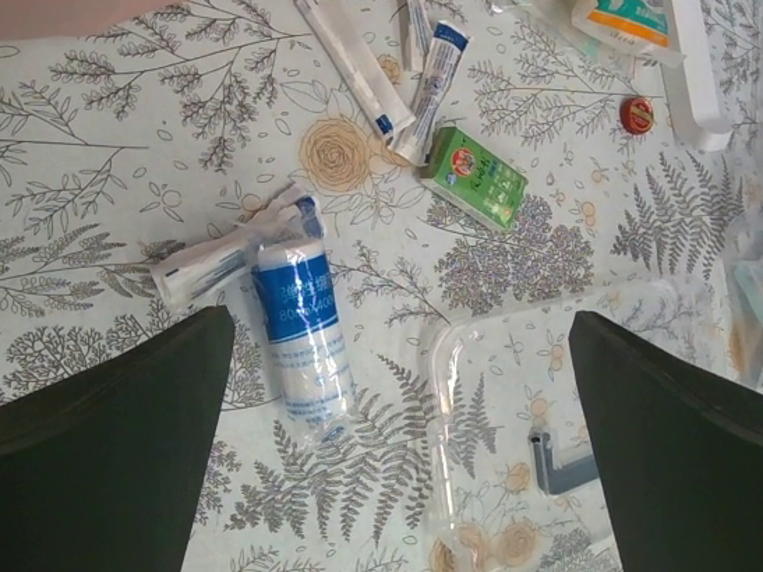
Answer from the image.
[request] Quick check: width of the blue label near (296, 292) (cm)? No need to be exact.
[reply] 3 centimetres
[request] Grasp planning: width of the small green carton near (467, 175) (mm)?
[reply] 37 millimetres
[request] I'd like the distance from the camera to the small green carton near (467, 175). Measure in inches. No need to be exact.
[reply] 13 inches
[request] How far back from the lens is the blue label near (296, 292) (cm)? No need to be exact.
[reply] 27 centimetres
